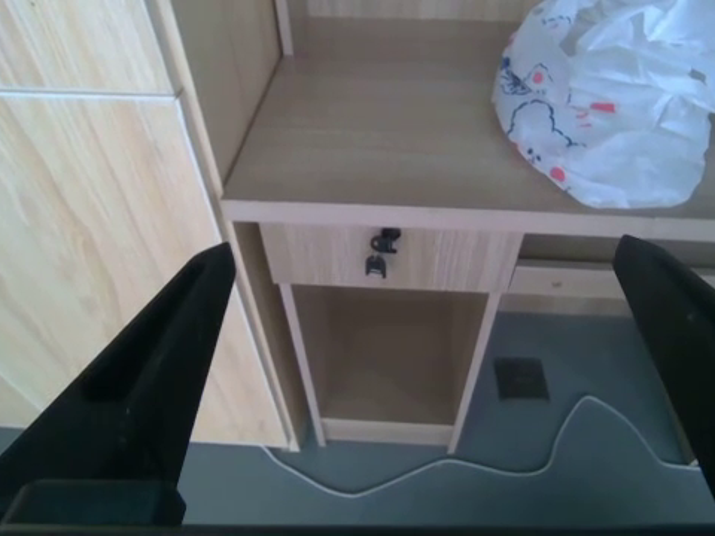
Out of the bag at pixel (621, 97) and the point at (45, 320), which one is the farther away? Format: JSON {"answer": "point at (45, 320)"}
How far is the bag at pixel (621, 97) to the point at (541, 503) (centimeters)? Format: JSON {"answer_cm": 79.1}
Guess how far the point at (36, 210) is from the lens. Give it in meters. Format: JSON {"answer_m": 0.514}
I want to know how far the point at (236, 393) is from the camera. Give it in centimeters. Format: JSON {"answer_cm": 76.4}
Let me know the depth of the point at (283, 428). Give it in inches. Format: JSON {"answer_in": 33.5}
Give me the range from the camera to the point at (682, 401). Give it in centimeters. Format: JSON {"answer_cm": 9.6}
